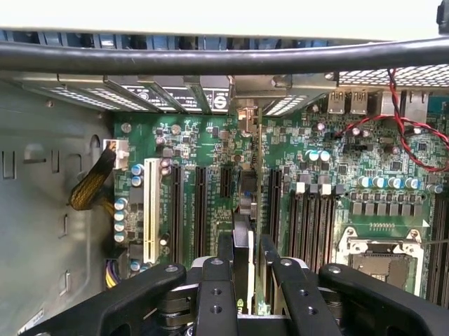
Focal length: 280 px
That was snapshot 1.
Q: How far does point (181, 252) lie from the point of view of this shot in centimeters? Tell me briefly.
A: It's 23.4 centimetres away.
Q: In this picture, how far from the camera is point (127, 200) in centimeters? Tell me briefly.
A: 23.5 centimetres or so.
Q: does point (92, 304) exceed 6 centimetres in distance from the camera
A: Yes.
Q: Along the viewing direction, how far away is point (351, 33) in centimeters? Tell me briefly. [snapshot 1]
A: The depth is 7.8 centimetres.
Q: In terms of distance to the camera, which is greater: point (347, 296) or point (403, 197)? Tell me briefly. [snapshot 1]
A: I'd go with point (403, 197).
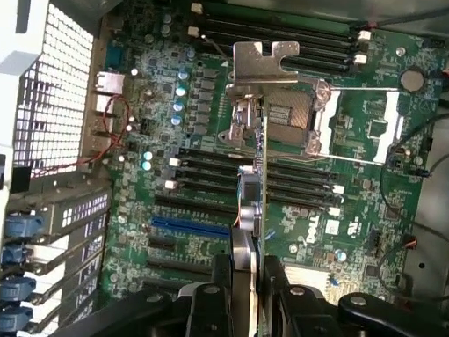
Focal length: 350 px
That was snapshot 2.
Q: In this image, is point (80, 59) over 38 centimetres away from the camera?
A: No.
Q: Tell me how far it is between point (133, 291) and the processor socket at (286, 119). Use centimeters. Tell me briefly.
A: approx 22.0 centimetres
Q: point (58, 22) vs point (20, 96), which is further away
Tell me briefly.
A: I think point (58, 22).
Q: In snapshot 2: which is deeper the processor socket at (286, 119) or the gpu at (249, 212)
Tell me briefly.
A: The processor socket is the farther one.
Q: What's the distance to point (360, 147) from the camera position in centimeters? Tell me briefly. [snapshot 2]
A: Depth: 31.6 centimetres.
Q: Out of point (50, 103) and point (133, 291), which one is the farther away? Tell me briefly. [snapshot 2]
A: Point (133, 291) is farther.
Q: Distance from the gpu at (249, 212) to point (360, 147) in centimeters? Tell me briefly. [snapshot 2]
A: Estimated: 20.2 centimetres.
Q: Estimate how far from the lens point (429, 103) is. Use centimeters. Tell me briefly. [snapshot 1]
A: Around 22.0 centimetres.
